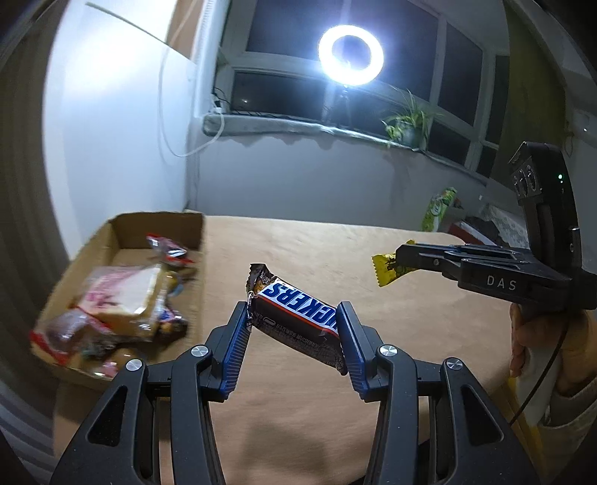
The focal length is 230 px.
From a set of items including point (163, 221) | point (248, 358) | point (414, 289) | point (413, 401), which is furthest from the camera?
point (414, 289)

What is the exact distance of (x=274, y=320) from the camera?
106 mm

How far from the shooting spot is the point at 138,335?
0.512 feet

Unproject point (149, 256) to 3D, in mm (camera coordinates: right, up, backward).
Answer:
(-223, -12, -303)

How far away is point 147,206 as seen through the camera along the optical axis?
435 millimetres

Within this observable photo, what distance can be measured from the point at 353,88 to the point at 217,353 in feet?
5.678

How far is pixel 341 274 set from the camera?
0.350 m

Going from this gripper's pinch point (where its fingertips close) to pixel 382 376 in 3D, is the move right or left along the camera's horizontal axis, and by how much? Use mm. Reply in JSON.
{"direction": "right", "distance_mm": 31}

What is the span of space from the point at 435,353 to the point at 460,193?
1.153 meters

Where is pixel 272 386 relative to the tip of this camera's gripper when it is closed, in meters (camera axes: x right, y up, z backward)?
(-0.020, -0.092, -0.055)

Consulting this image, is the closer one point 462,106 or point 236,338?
point 236,338

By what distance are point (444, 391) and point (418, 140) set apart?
40.67 inches

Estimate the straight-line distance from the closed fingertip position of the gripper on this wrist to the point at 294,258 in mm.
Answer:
237

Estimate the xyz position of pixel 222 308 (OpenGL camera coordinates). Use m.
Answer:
(-0.085, -0.071, -0.256)

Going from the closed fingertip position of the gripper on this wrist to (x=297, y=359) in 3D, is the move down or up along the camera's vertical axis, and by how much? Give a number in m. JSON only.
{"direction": "down", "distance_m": 0.078}

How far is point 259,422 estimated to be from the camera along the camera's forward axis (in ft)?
0.501

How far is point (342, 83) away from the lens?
2.428 feet

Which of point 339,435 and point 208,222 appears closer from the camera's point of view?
point 339,435

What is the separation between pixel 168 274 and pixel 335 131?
0.754 meters

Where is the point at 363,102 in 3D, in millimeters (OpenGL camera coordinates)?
(498, 1046, -1351)

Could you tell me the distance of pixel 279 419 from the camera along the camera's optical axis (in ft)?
0.518

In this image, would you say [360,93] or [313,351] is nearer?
[313,351]

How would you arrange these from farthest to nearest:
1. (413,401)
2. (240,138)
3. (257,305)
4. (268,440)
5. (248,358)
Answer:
(240,138) → (248,358) → (268,440) → (257,305) → (413,401)

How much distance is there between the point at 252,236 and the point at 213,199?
1.703 feet

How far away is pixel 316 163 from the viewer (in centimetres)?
81.9

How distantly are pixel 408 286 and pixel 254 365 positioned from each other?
0.904 feet

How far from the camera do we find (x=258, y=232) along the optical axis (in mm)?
414
